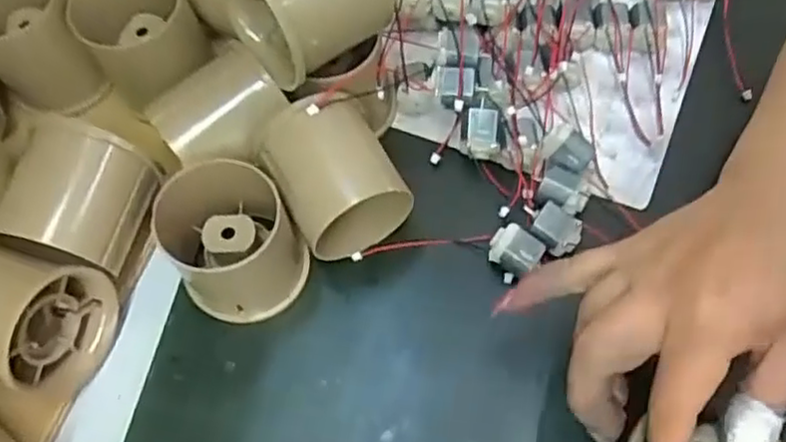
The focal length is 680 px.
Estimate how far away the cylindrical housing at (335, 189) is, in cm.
30.3
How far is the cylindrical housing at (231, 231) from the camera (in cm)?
29.7
